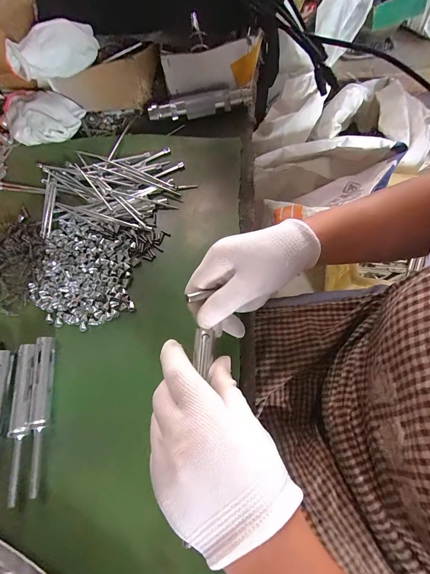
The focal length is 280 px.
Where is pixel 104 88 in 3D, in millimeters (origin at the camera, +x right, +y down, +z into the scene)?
(-149, -267, 375)

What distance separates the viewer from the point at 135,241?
0.330 meters

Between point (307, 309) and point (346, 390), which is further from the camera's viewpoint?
point (307, 309)

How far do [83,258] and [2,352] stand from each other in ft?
0.422

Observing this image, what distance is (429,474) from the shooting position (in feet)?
0.609

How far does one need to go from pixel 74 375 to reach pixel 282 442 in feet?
0.943

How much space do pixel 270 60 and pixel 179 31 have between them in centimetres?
13.7

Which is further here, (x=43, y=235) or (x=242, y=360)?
(x=43, y=235)

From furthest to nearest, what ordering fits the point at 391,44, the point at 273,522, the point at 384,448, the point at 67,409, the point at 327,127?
1. the point at 391,44
2. the point at 327,127
3. the point at 67,409
4. the point at 384,448
5. the point at 273,522

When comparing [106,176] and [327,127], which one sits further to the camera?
[327,127]

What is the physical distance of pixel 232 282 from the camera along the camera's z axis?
23.2 cm

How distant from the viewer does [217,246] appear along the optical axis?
9.47 inches

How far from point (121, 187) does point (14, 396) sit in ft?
0.856

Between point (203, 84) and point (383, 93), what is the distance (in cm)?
73.9

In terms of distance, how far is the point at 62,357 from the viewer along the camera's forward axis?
0.302m

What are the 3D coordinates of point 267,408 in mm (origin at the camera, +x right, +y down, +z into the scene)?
(79, 184, 420)

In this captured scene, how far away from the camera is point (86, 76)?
35.9 cm

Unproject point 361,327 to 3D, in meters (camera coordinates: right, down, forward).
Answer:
(0.196, 0.055, 0.373)

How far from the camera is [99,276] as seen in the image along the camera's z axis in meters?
0.320

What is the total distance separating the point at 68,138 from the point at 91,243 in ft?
0.530

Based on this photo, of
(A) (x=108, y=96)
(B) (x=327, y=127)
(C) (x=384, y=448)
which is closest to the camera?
(C) (x=384, y=448)

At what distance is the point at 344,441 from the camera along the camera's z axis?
32.0cm

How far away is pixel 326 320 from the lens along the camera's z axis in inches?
16.18
